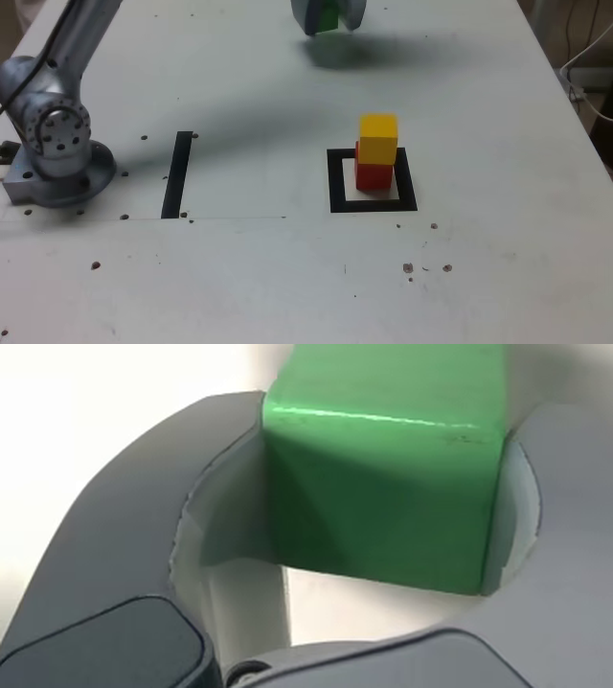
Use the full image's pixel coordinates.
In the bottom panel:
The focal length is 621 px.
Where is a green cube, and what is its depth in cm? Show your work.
Position in the image: (391, 447)
Opposite edges: (267, 451), (500, 456)
Size in pixels = √((500 − 267)² + (456 − 451)²) = 233 px
True size ≈ 3.8 cm
Distance from the camera = focal length × true size ÷ size in pixels = 621 × 3.8 ÷ 233 = 10.1 cm
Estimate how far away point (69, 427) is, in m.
0.21
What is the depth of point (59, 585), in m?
0.08
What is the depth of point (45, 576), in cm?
8.0
